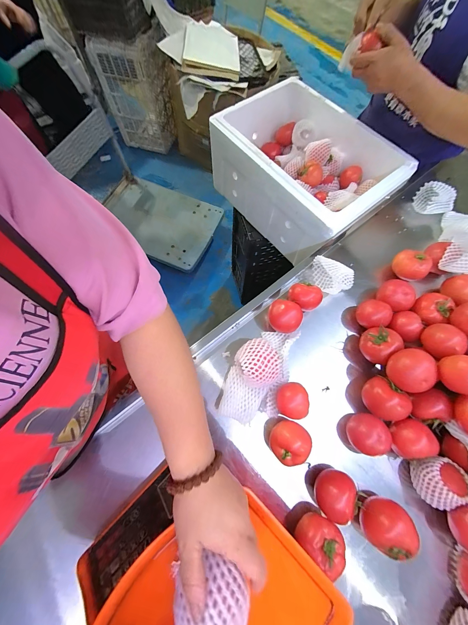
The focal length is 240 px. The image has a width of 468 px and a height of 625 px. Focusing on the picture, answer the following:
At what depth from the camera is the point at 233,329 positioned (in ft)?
1.739

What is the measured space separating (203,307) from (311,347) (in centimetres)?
94.0

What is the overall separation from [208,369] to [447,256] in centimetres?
59.2

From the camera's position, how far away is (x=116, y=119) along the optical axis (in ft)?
6.175

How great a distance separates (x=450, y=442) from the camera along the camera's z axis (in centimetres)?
42.6

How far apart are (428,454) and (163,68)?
249.8 cm

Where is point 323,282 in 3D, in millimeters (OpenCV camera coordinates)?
(215, -73, 568)

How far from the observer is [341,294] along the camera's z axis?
1.904ft

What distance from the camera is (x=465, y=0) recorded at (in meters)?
0.496

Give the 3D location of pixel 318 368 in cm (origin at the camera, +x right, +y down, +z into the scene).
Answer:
(21.1, 14.1, 58.8)

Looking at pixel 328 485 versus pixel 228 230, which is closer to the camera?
pixel 328 485

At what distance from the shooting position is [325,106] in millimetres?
751

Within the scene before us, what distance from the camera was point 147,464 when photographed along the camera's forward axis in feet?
1.829

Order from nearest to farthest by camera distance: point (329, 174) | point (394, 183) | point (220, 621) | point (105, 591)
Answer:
point (220, 621), point (105, 591), point (394, 183), point (329, 174)

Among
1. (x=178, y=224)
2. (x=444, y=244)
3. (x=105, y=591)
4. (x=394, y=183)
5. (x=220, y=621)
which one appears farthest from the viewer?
(x=178, y=224)

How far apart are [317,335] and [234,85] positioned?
1.495 m

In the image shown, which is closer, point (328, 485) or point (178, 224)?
point (328, 485)

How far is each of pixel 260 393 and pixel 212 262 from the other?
122.6 cm

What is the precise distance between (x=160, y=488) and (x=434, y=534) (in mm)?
531

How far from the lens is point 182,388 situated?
0.928ft

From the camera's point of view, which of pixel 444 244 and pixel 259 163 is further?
pixel 259 163

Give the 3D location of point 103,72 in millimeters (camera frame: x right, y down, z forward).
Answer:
(-876, -1612, 1589)

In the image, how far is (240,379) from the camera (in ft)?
1.534
